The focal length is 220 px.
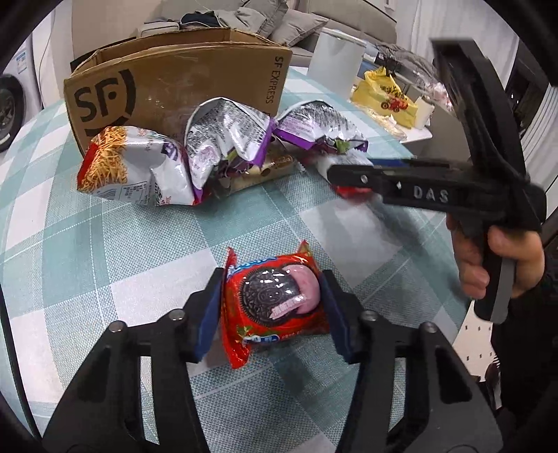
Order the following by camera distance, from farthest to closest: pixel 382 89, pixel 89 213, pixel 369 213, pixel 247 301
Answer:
pixel 382 89, pixel 369 213, pixel 89 213, pixel 247 301

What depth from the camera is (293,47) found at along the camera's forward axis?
1551 millimetres

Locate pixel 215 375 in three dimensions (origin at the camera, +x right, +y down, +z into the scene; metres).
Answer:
(-0.041, 0.111, 0.118)

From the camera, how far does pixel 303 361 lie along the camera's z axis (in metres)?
0.135

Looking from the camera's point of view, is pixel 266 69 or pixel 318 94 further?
pixel 318 94

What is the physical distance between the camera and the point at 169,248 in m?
0.176

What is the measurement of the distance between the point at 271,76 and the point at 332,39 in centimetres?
55.0

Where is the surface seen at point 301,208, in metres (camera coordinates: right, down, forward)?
(0.029, -0.011, 0.221)

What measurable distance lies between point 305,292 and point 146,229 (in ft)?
0.527

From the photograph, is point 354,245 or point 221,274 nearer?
point 221,274

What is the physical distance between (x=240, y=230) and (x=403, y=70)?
70.77 inches

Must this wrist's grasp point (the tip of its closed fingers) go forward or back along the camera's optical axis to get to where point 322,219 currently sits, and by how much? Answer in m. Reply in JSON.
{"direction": "forward", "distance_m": 0.087}

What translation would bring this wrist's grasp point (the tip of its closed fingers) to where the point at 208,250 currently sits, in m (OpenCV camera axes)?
(-0.057, -0.008, 0.051)

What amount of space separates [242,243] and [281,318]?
3.82 inches

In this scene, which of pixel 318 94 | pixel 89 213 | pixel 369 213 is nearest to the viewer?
pixel 89 213

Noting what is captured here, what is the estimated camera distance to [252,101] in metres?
0.246

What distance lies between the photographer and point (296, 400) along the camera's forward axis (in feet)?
0.376

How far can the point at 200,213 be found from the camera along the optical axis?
0.659 feet

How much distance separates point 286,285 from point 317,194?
148 mm

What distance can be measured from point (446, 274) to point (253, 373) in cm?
25.5

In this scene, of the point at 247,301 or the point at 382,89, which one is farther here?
the point at 382,89

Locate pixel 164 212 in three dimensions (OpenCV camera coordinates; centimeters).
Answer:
(-10.7, -0.6, 19.3)

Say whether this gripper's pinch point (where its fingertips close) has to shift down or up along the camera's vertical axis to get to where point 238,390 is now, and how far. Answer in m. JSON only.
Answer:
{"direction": "down", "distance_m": 0.087}

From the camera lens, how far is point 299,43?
160.9 centimetres

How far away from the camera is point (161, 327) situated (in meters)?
0.068

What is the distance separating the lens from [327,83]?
0.657 m

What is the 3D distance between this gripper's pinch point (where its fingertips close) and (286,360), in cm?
7.0
